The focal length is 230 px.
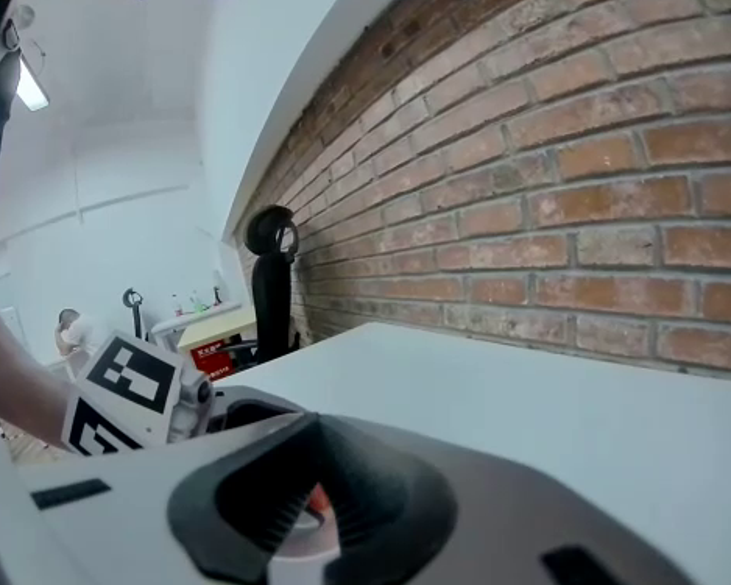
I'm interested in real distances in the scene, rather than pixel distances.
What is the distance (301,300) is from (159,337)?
1.362 metres

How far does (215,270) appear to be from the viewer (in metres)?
1.983

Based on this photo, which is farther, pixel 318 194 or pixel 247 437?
pixel 318 194

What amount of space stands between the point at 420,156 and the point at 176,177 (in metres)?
2.497

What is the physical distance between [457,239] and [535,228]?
137mm

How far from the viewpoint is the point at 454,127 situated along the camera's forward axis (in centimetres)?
35.7

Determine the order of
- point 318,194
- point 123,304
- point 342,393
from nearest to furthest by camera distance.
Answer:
point 342,393, point 318,194, point 123,304

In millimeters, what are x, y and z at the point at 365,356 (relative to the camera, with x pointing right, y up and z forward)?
(1, -128, 464)

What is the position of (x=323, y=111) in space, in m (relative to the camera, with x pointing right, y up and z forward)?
(-0.107, 0.534, 0.592)

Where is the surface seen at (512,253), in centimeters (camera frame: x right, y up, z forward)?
(23.3, 6.2, 35.2)

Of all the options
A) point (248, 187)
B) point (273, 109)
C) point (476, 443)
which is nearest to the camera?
point (476, 443)

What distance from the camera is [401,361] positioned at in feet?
1.388

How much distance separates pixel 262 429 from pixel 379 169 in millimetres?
555

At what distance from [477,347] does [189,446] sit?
0.441 meters

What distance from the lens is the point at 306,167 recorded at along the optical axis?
2.454 feet

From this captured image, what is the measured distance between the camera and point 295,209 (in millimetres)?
900

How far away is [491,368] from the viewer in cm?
33.5

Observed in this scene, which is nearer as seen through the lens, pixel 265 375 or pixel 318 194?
pixel 265 375

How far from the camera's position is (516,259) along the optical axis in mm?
348

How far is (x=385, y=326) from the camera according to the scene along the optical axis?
0.614 m

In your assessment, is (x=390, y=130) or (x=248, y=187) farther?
(x=248, y=187)

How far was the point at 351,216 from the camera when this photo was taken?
63.8 centimetres

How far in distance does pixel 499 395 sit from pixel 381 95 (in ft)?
1.958
